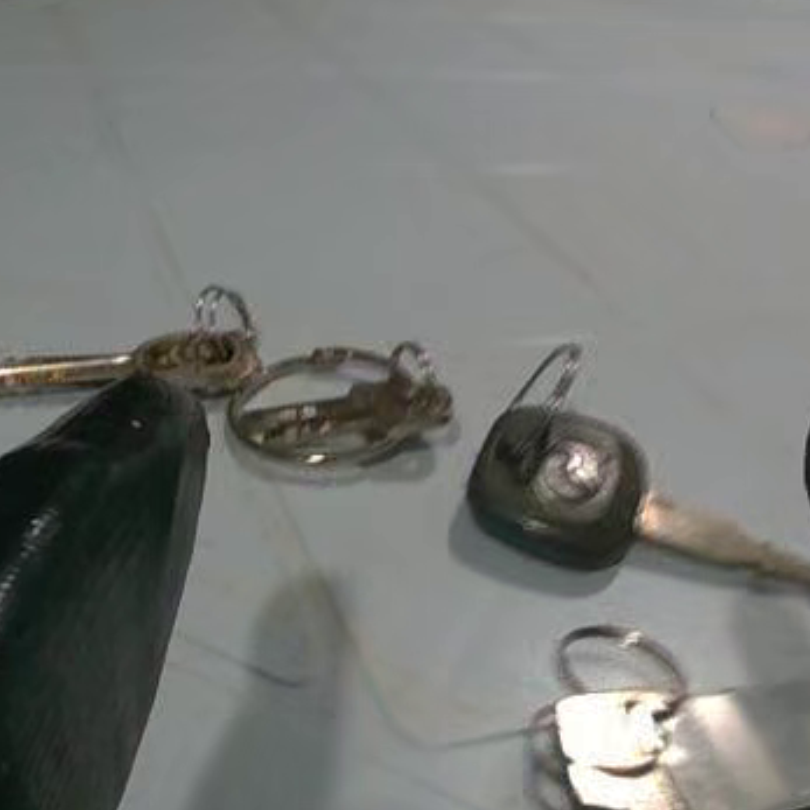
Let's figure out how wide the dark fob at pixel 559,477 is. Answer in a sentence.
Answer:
The breadth of the dark fob at pixel 559,477 is about 3 centimeters.
